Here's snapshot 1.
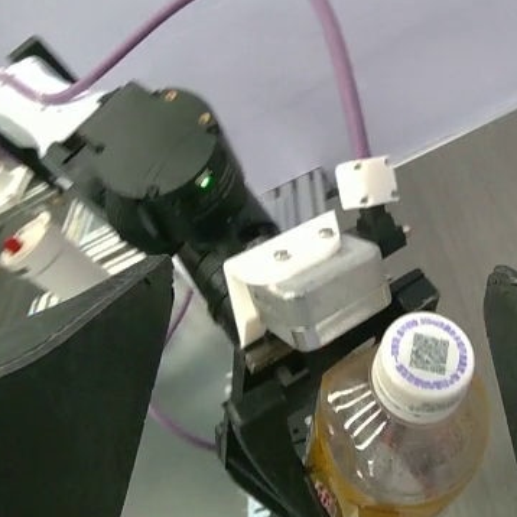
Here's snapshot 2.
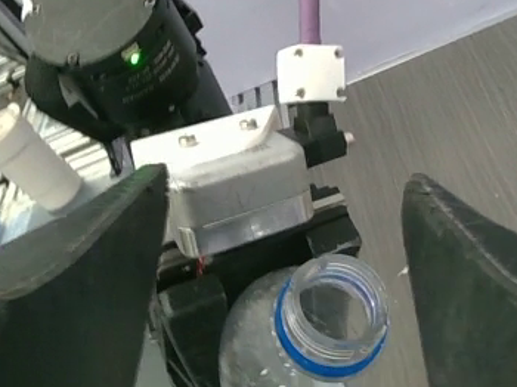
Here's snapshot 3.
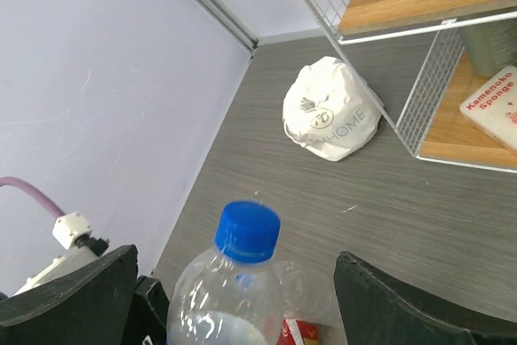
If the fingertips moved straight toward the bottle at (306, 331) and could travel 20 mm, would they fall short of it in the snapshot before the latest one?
Yep.
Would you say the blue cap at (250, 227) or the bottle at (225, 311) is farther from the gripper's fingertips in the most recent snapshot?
The bottle.
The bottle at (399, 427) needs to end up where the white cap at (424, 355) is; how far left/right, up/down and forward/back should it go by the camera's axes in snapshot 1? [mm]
Right 7 mm, then up 27 mm, then back 11 mm.
